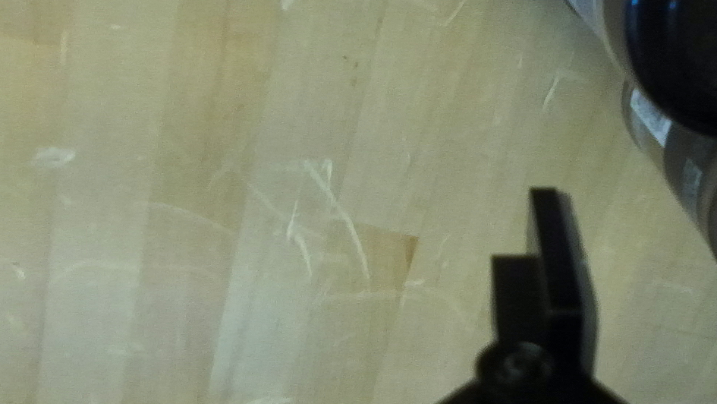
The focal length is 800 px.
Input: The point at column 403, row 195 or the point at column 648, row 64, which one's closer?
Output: The point at column 648, row 64.
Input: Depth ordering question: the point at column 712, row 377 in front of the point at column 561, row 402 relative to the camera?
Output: No.
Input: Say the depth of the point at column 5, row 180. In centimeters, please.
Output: Roughly 26.4 cm.
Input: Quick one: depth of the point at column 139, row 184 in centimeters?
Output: Roughly 26.1 cm.
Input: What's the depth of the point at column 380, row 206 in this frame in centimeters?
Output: Roughly 25.7 cm.
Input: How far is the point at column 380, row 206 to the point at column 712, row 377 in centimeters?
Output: Roughly 13.7 cm.
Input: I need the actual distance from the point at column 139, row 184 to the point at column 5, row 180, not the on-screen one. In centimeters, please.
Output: Roughly 4.0 cm.
